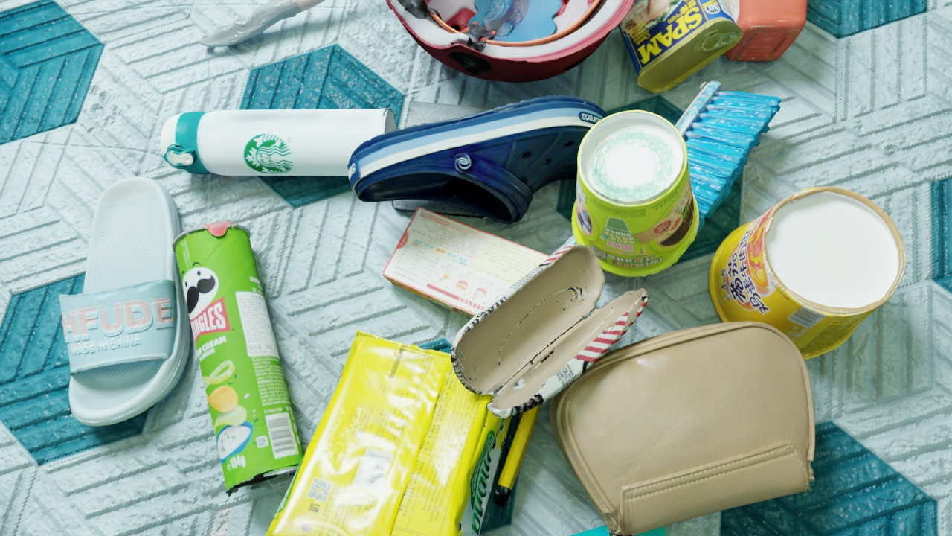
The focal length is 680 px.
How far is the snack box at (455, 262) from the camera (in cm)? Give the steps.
Edge pixels: (410, 219), (537, 266)
Actual size parallel to the image plane ≈ 12.4 cm
Size in the image = √((537 − 410)² + (266 − 219)²) = 135 px
Depth = focal length × actual size ÷ size in the image = 680 × 12.4 ÷ 135 = 62.5 cm
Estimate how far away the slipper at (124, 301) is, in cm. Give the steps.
Edge pixels: (113, 183), (134, 416)
Actual size parallel to the image plane ≈ 21.8 cm
Size in the image = √((134 − 113)² + (416 − 183)²) = 234 px
Depth = focal length × actual size ÷ size in the image = 680 × 21.8 ÷ 234 = 63.4 cm
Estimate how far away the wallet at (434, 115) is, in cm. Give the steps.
Edge pixels: (438, 103), (439, 213)
Actual size parallel to the image plane ≈ 11.1 cm
Size in the image = √((439 − 438)² + (213 − 103)²) = 110 px
Depth = focal length × actual size ÷ size in the image = 680 × 11.1 ÷ 110 = 68.6 cm
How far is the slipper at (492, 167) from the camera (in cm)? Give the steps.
Edge pixels: (347, 174), (606, 115)
Actual size parallel to the image plane ≈ 23.8 cm
Size in the image = √((606 − 347)² + (174 − 115)²) = 266 px
Depth = focal length × actual size ÷ size in the image = 680 × 23.8 ÷ 266 = 60.8 cm
